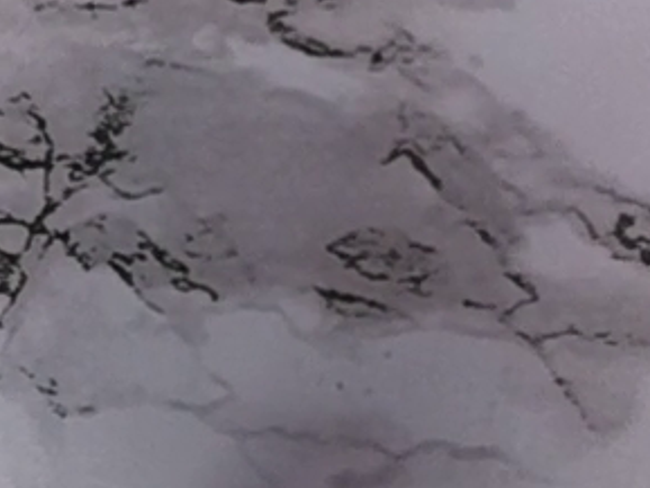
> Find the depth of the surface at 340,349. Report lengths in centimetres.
~10.2 centimetres
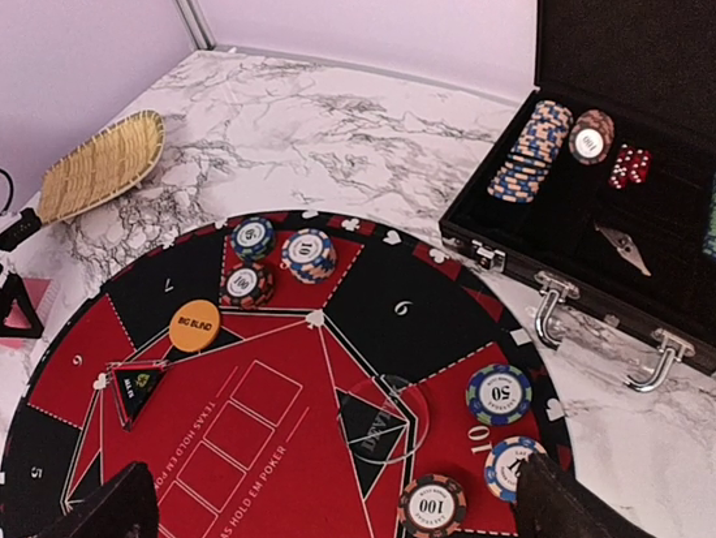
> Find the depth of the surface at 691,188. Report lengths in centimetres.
~32.5 centimetres
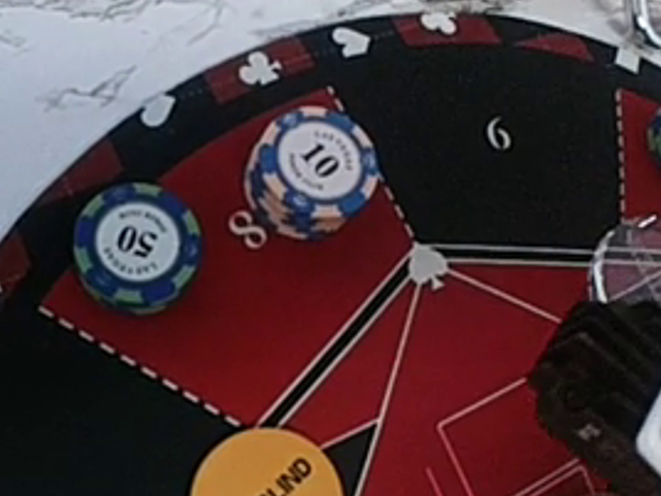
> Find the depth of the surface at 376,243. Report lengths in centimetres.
~29.4 centimetres
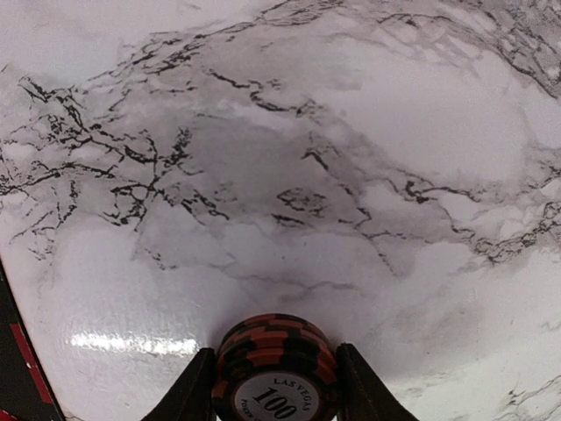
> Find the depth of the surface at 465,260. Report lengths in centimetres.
~9.1 centimetres
